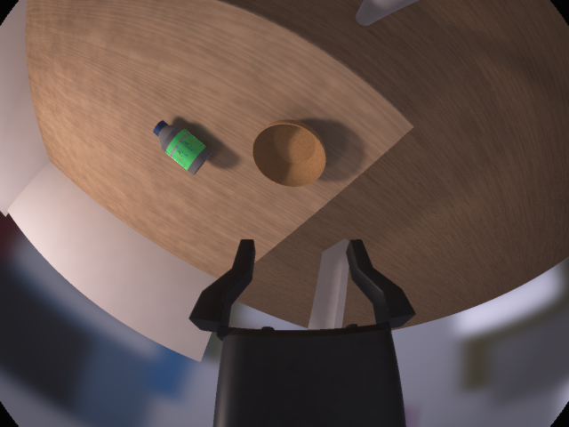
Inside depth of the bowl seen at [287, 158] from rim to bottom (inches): 1.6in
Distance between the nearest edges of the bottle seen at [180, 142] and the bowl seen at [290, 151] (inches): 3.8in
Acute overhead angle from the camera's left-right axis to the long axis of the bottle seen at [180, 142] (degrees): 43 degrees
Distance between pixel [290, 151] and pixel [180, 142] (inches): 7.6in
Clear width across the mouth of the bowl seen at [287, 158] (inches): 4.3in
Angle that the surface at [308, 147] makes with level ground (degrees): 0 degrees
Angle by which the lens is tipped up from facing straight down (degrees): 49 degrees
